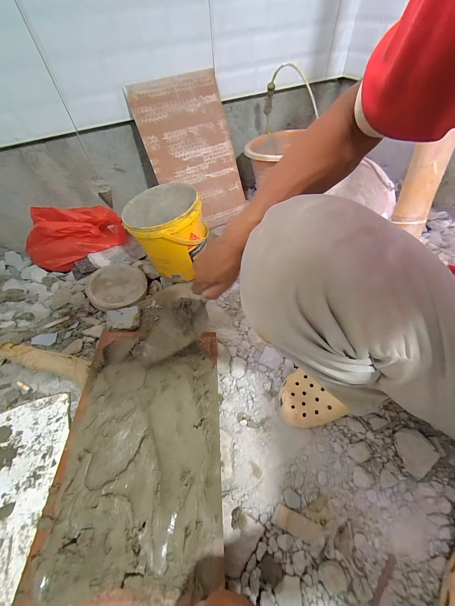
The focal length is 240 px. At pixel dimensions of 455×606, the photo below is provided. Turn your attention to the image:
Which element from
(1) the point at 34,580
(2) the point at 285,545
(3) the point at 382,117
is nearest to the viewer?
(3) the point at 382,117

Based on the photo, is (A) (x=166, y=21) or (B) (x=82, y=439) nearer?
(B) (x=82, y=439)

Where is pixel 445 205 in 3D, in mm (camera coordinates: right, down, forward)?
(673, -300, 736)

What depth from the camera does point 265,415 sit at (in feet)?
1.546

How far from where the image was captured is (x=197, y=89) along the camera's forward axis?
66.6 cm

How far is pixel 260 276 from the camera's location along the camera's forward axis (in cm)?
16.7

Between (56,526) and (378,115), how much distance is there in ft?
1.955

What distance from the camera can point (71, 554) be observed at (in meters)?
0.287

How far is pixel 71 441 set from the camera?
1.281 ft

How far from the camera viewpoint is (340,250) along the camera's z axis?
0.447ft

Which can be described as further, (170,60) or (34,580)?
(170,60)

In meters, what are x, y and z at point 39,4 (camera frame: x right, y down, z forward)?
(-0.385, -0.612, 0.488)

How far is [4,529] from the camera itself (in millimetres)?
325

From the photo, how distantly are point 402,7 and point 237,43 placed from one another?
0.534 meters

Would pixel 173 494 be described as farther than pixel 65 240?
No

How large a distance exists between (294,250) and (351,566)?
50.1cm

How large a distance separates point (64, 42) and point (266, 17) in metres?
0.522

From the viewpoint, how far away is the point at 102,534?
1.036 ft

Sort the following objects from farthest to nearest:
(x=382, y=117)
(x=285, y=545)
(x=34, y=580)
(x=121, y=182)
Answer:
1. (x=121, y=182)
2. (x=285, y=545)
3. (x=34, y=580)
4. (x=382, y=117)

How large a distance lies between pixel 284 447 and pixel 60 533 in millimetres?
351

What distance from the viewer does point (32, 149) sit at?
2.093 ft

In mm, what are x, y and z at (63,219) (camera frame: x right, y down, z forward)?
(-450, -230, 654)

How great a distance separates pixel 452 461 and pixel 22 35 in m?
1.155
